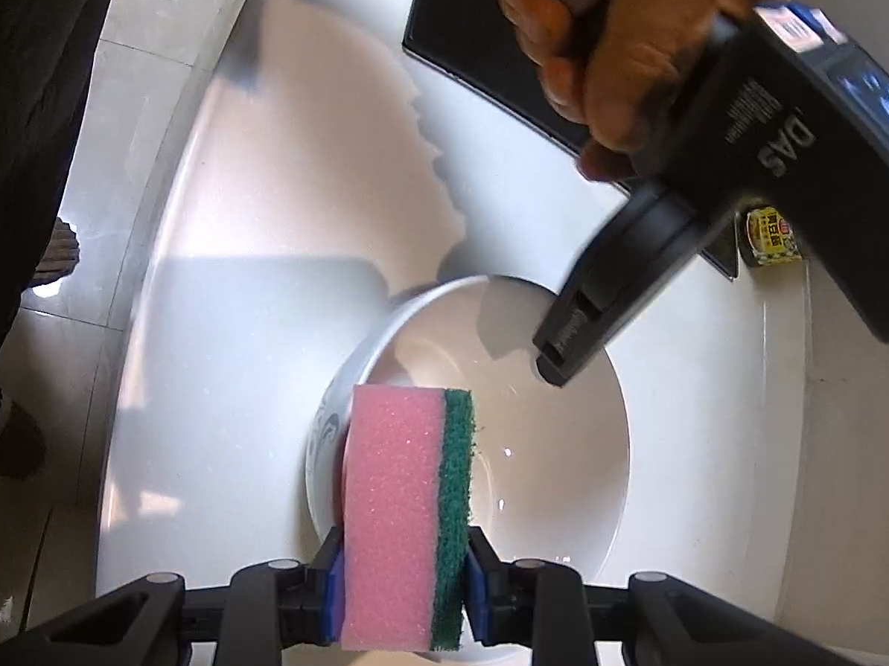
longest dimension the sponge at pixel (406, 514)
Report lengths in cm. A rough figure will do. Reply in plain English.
The real-world length of the sponge at pixel (406, 514) comes to approximately 6cm.
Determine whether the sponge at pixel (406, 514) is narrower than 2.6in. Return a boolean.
True
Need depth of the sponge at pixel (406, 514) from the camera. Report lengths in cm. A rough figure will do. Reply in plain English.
Relative to the camera, the sponge at pixel (406, 514) sits at a depth of 12cm.
